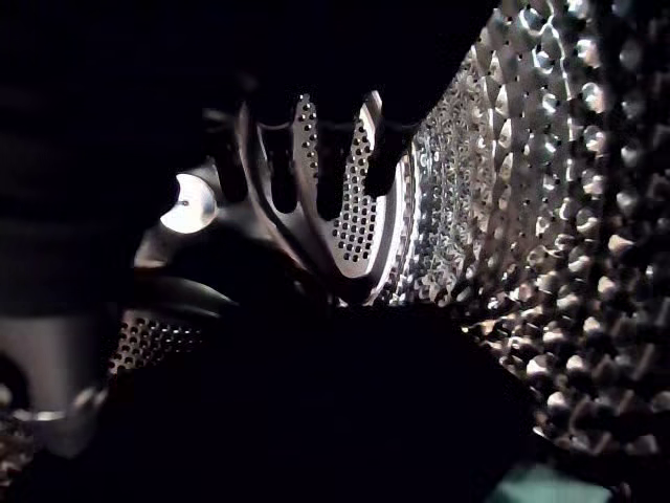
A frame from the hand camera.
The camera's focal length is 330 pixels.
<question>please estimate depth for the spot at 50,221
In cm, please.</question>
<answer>6.7 cm.</answer>
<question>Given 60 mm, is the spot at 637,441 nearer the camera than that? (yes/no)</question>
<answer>No.</answer>
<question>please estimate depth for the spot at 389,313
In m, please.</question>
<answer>0.267 m.</answer>
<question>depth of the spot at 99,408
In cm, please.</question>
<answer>10.5 cm.</answer>
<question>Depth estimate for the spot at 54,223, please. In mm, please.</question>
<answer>68 mm.</answer>
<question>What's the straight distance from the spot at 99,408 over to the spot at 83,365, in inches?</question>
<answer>1.2 in.</answer>
